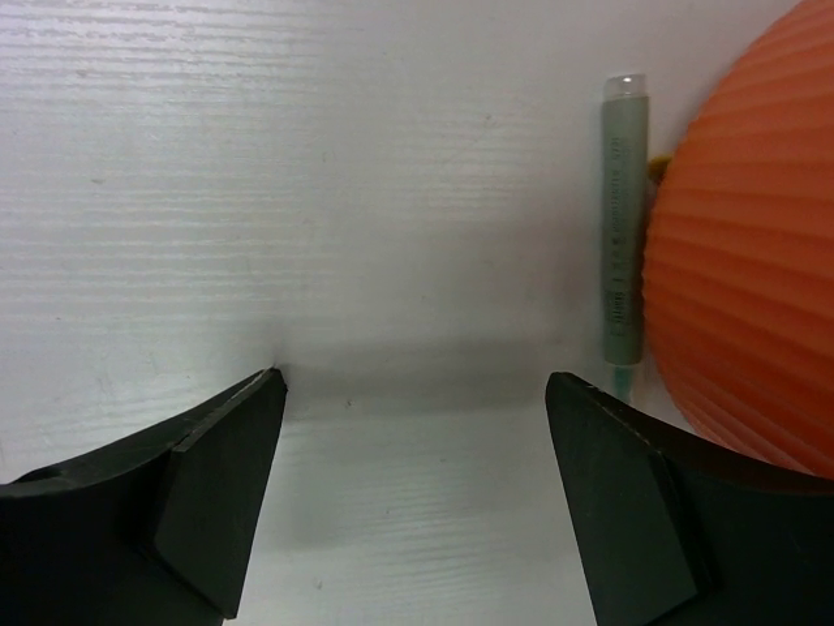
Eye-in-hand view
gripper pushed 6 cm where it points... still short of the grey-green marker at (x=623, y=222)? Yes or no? No
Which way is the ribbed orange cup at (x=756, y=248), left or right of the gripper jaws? Going by the photo, right.
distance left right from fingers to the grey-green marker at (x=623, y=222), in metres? Maybe 0.059 m right.
